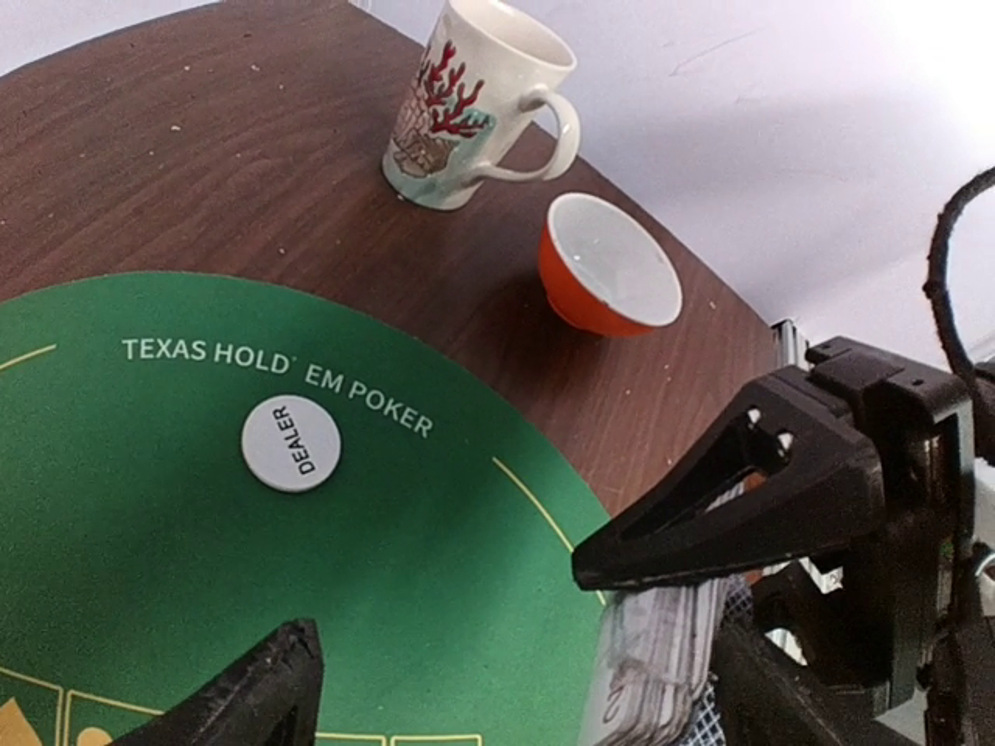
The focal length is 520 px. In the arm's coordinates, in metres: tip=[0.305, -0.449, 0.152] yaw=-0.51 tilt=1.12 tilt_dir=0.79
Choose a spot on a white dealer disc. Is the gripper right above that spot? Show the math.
White dealer disc: at (291, 442)
Where the gripper would land: (361, 677)
Error right in the image ≈ -0.047 m
Error up in the image ≈ 0.097 m
Image right, in the arm's axes = (cos(yaw), sin(yaw)) = (cos(-0.51), sin(-0.51)) = (0.873, -0.488)
Image up, in the arm's axes = (-sin(yaw), cos(yaw)) = (0.488, 0.873)
Move = error right × image right + error up × image up = -0.047 × (0.873, -0.488) + 0.097 × (0.488, 0.873) = (0.006, 0.108) m
Target = tip + move = (0.305, -0.449) + (0.006, 0.108) = (0.311, -0.341) m
Distance to move = √(0.006² + 0.108²) = 0.108 m
Lined up (within 0.02 m)? 0.108 ≥ 0.02, so no
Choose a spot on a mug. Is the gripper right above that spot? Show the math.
Mug: at (492, 66)
Where the gripper would land: (361, 677)
Error right in the image ≈ -0.013 m (as if seen from straight overhead; perspective puts the point's pixel right of the landing spot)
Error up in the image ≈ 0.288 m
Image right, in the arm's axes = (cos(yaw), sin(yaw)) = (cos(-0.51), sin(-0.51)) = (0.873, -0.488)
Image up, in the arm's axes = (-sin(yaw), cos(yaw)) = (0.488, 0.873)
Move = error right × image right + error up × image up = -0.013 × (0.873, -0.488) + 0.288 × (0.488, 0.873) = (0.129, 0.258) m
Target = tip + move = (0.305, -0.449) + (0.129, 0.258) = (0.434, -0.191) m
Distance to move = √(0.129² + 0.258²) = 0.288 m
Lined up (within 0.02 m)? 0.288 ≥ 0.02, so no
